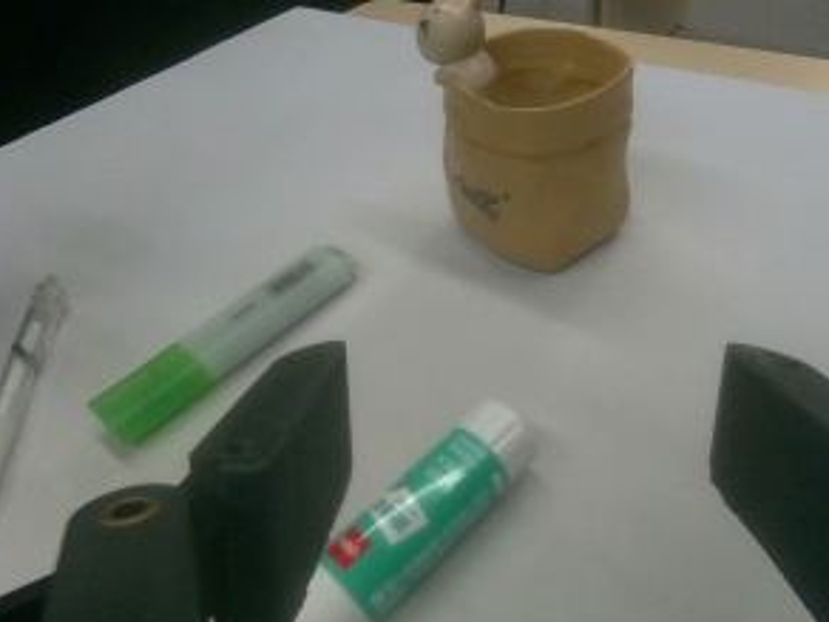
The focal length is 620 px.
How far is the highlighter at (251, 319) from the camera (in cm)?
24.7
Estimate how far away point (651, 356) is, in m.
0.232
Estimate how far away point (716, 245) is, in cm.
27.3
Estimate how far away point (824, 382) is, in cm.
8.3
